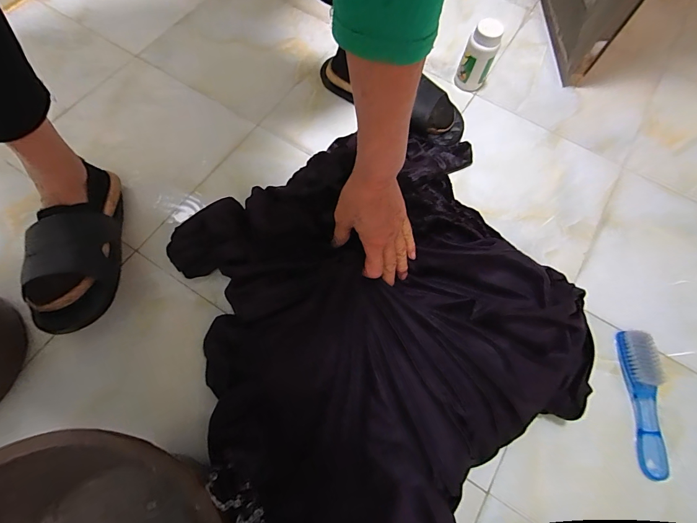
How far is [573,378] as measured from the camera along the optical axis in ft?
1.436

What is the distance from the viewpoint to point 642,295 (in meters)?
0.591

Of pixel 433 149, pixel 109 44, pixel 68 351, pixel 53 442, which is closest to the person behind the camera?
pixel 53 442

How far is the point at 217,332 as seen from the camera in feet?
1.554

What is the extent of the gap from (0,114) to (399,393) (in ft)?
1.777

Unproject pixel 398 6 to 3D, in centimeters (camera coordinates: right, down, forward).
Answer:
(3.6, -18.4, 25.6)

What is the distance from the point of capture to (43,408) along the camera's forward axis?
44.1 cm

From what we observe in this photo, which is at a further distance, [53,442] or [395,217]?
[395,217]

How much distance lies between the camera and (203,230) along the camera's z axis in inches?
18.65

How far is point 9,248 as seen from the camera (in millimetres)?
538

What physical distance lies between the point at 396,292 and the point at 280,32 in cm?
60.9

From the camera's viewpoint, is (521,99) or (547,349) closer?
(547,349)

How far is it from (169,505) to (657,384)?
590mm

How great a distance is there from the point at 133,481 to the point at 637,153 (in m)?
0.876

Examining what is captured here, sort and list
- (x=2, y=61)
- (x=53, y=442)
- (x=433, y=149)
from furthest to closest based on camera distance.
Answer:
(x=433, y=149)
(x=2, y=61)
(x=53, y=442)

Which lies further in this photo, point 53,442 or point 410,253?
point 410,253

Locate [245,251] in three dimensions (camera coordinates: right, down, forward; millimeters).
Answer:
(-131, -12, 449)

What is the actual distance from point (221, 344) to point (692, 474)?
0.635 metres

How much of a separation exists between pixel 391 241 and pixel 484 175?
11.66 inches

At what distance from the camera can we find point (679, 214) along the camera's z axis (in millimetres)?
615

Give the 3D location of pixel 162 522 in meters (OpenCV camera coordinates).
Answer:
(-0.140, 0.196, 0.266)

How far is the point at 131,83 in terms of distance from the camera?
67.0 centimetres

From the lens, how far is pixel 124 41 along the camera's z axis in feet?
2.266
